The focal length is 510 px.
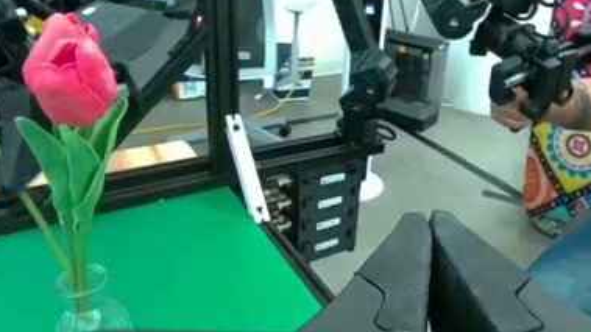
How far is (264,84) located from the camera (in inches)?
90.89

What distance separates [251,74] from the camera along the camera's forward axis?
2291 mm

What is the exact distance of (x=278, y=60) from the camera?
7.685 ft

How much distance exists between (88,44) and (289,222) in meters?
0.631

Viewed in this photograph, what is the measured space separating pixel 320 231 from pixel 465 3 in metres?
0.430

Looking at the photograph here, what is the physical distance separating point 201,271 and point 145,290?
0.197 ft

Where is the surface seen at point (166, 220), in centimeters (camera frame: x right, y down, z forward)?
(-16.1, 6.9, 68.0)

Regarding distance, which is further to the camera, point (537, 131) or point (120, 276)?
point (537, 131)

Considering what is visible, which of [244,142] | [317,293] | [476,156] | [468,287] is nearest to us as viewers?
[468,287]

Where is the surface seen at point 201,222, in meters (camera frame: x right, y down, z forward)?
(-0.117, 0.071, 0.678)

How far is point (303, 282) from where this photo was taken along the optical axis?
1.881 feet

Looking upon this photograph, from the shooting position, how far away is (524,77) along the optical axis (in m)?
0.592

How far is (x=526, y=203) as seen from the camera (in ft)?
6.475

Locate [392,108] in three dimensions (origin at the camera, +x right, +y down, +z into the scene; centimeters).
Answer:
(59.2, -35.1, 302.1)

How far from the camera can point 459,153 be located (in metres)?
2.659

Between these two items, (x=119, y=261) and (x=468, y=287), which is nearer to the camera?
(x=468, y=287)

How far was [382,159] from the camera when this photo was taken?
256.7cm

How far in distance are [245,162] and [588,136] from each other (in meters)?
1.499

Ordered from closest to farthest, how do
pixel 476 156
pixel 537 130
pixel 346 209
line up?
1. pixel 346 209
2. pixel 537 130
3. pixel 476 156

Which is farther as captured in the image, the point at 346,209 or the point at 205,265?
the point at 346,209

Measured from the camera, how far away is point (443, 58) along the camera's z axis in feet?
9.364

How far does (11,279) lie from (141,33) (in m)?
0.732

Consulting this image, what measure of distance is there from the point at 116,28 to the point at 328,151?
624 millimetres
